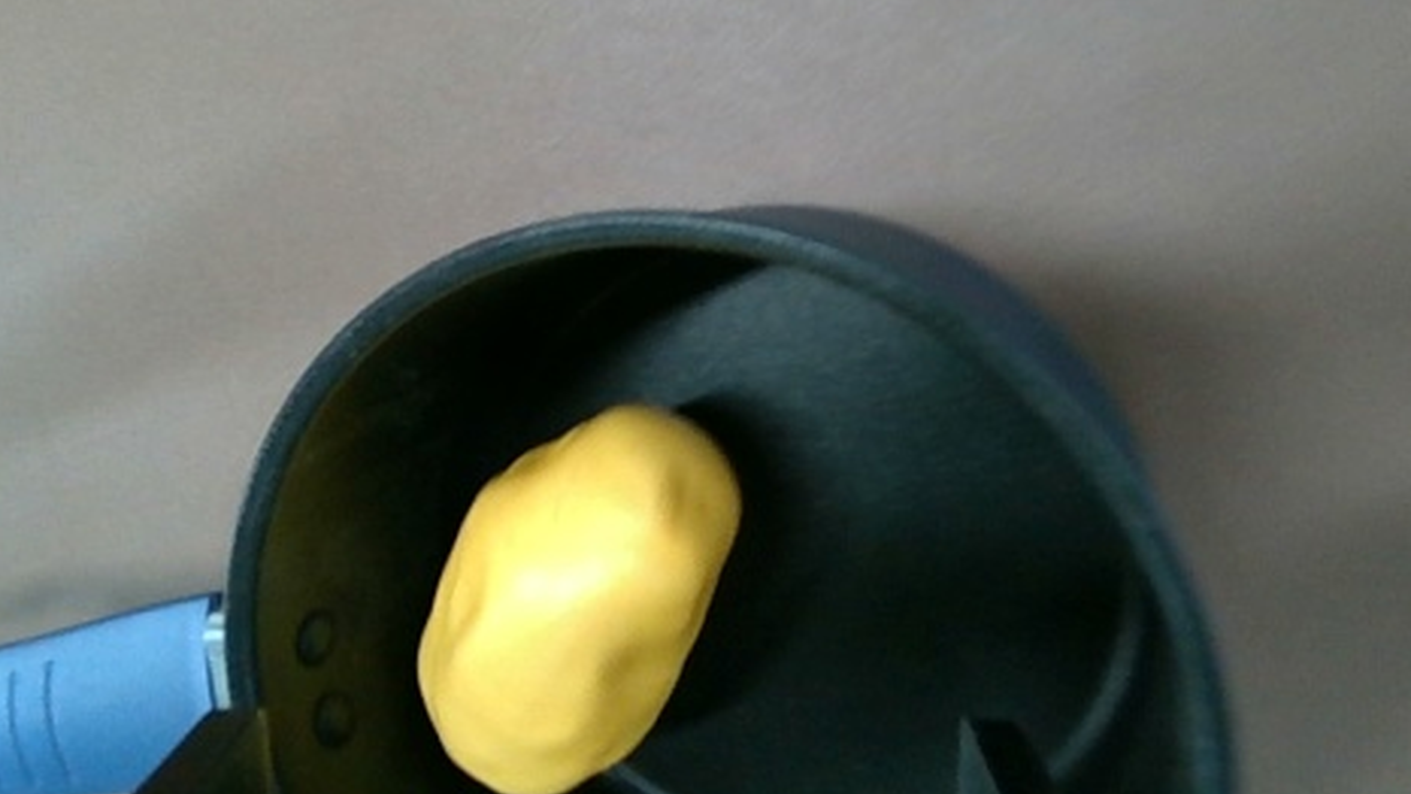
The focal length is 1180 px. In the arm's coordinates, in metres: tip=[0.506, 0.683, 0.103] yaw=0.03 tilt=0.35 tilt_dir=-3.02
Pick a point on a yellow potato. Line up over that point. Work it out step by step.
Yellow potato: pixel (588, 553)
Spot straight below the gripper: (792, 535)
Error right in the picture: about -0.022 m
Error up in the picture: about 0.013 m
Picture right, in the arm's axes = (cos(yaw), sin(yaw)) = (cos(0.03), sin(0.03)) = (1.000, 0.030)
Picture up, in the arm's axes = (-sin(yaw), cos(yaw)) = (-0.030, 1.000)
Move = error right * picture right + error up * picture up = -0.022 * (1.000, 0.030) + 0.013 * (-0.030, 1.000) = (-0.022, 0.012) m
Target = tip + move = (0.506, 0.683) + (-0.022, 0.012) = (0.484, 0.695) m
Length of the move = sqrt((-0.022)^2 + 0.012^2) = 0.025 m
Already lined up (within 0.02 m)? 0.025 >= 0.02, so no
